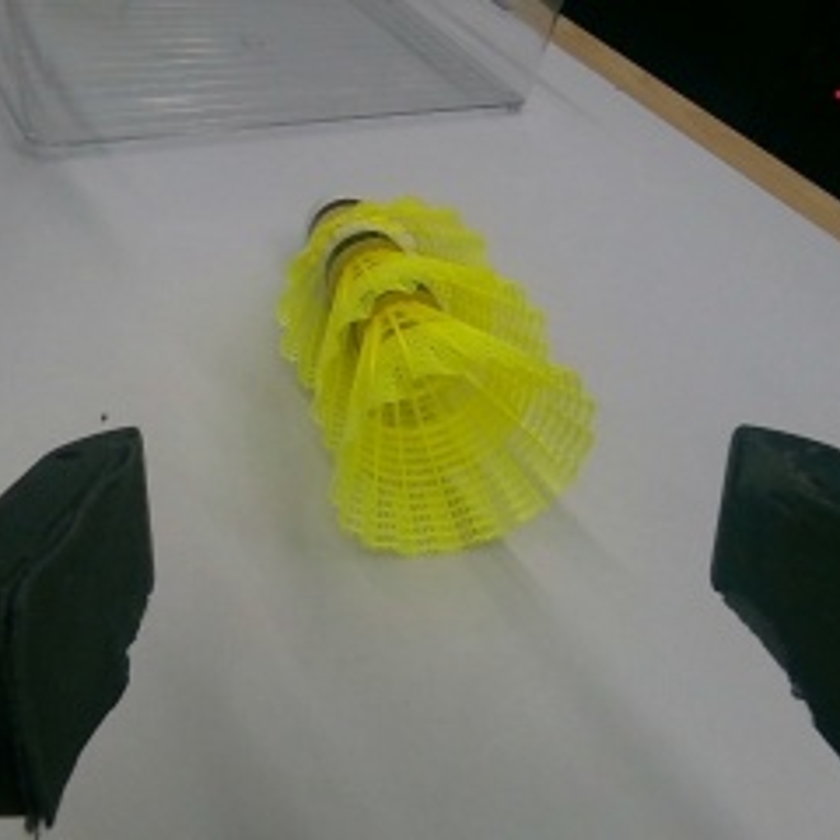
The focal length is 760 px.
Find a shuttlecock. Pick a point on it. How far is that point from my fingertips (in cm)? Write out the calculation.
Where the fingertips would meet: at (426, 464), depth: about 11.2 cm
Shuttlecock: at (453, 414), depth: about 21.4 cm
Forward = object depth - fingertip depth = 21.4 - 11.2 = 10.2 cm
Right of the fingertips: about 1.6 cm
Down from the fingertips: about -0.8 cm
Total distance = sqrt(forward^2 + right^2 + down^2) = sqrt(10.2^2 + 1.6^2 + (-0.8)^2) = 10.4 cm
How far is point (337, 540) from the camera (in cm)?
19.5
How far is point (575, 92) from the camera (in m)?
0.43
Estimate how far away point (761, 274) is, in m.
0.34
